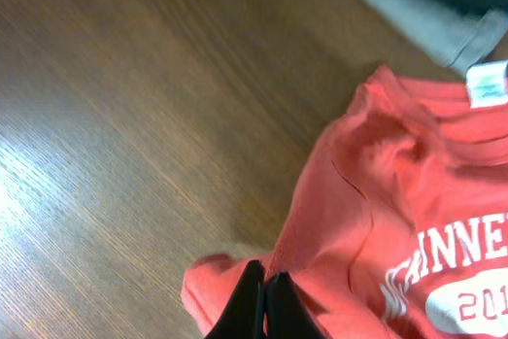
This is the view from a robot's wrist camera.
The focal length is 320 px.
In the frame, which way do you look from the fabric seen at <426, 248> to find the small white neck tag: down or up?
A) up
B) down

A

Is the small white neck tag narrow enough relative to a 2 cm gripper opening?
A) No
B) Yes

A

